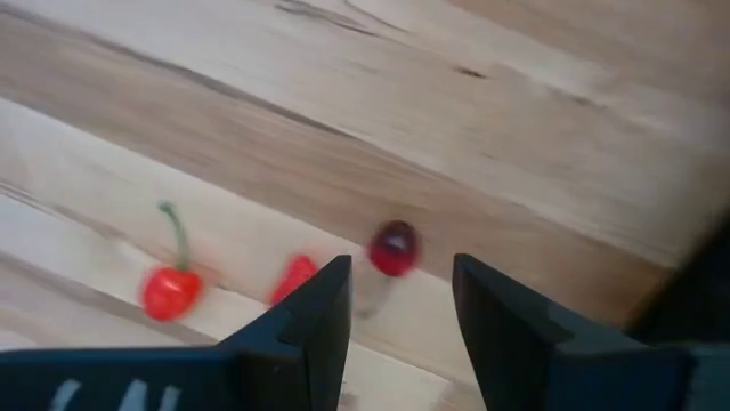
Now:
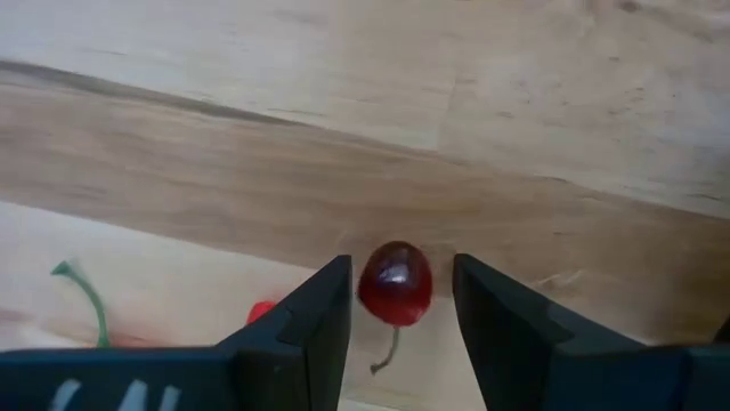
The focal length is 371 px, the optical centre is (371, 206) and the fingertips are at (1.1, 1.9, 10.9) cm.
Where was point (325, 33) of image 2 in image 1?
[381, 82]
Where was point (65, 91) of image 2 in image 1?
[200, 88]
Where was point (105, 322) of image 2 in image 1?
[185, 251]
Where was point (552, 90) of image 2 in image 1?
[524, 145]
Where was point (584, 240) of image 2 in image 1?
[535, 250]
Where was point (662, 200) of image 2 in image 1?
[591, 232]
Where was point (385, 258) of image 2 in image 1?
[389, 230]
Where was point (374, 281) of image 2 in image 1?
[379, 244]
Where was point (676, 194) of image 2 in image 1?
[602, 230]
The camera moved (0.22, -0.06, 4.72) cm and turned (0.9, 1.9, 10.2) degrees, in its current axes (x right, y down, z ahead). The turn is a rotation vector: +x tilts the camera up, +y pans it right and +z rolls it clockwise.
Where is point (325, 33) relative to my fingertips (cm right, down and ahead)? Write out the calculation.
Match in image 1: (381, 82)
Lens distortion: small
With the camera's turn undone = (381, 82) rotated by (-0.9, -1.9, -10.2) degrees = (347, 90)
Parallax in y = 90 - 33 = 57 px
Pixels from centre = 90 - 206 = -116 px
Depth = (focal length * move down - pixels from centre * move ahead) / parallax = (371 * (-0.06) - (-116) * 4.72) / 57 = (-22.26 - (-547.52)) / 57 = 525.26 / 57 = 9.2 cm
Right of the camera = (x - centre x) * depth / focal length = (325 - 371) * 9.2 / 371 = -1.1 cm
Down from the camera = (y - centre y) * depth / focal length = (33 - 206) * 9.2 / 371 = -4.3 cm
From the fingertips = (right, down, depth) - fingertips = (-1.1, -4.3, 9.2) - (1.1, 1.9, 10.9) = (-2.2, -6.2, -1.7) cm
Between the fingers? no
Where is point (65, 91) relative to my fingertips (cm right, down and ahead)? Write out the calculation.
Match in image 1: (200, 88)
Lens distortion: small
With the camera's turn undone = (200, 88) rotated by (-0.9, -1.9, -10.2) degrees = (168, 126)
Parallax in x = 168 - 65 = 103 px
Pixels from centre = 168 - 371 = -203 px
Depth = (focal length * move right - pixels from centre * move ahead) / parallax = (371 * 0.22 - (-203) * 4.72) / 103 = (81.62 - (-958.16)) / 103 = 1039.78 / 103 = 10.1 cm
Right of the camera ~ -8.5 cm
Down from the camera ~ -3.2 cm
From the fingertips = (right, down, depth) - fingertips = (-8.5, -3.2, 10.1) - (1.1, 1.9, 10.9) = (-9.6, -5.1, -0.8) cm
Between the fingers? no
